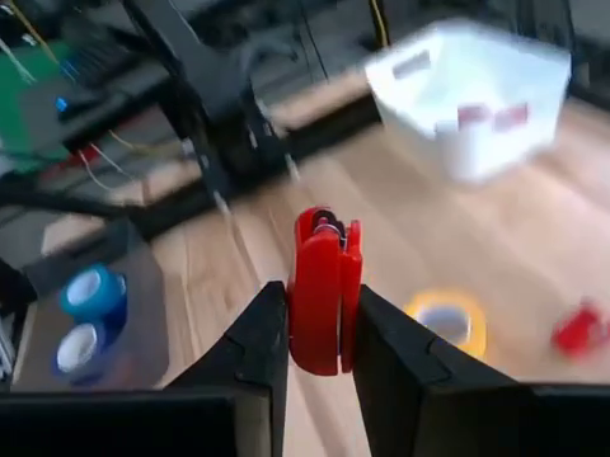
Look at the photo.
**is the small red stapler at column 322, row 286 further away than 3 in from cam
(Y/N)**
Y

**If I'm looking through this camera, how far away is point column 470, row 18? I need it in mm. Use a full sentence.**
Point column 470, row 18 sits 2513 mm from the camera.

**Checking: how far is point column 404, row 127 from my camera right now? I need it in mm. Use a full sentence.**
Relative to the camera, point column 404, row 127 sits at a depth of 495 mm.

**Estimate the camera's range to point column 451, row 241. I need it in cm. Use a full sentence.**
Point column 451, row 241 is at a depth of 40.5 cm.

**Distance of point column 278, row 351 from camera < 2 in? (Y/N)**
N

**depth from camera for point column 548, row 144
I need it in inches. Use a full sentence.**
Seen from the camera, point column 548, row 144 lies at a depth of 17.6 in.

